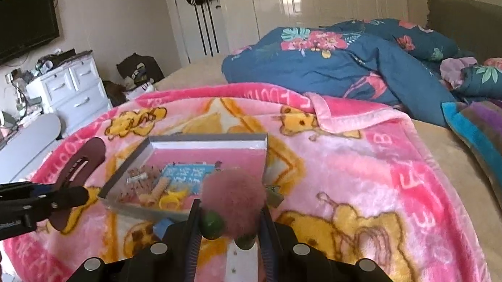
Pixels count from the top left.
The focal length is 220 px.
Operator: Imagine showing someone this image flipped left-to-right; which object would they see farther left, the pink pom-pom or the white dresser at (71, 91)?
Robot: the pink pom-pom
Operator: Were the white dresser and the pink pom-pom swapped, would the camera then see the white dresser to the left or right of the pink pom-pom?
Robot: right
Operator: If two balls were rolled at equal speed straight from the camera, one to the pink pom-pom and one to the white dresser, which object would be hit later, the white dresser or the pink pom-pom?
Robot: the white dresser
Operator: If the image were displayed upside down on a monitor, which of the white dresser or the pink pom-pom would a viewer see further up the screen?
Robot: the pink pom-pom
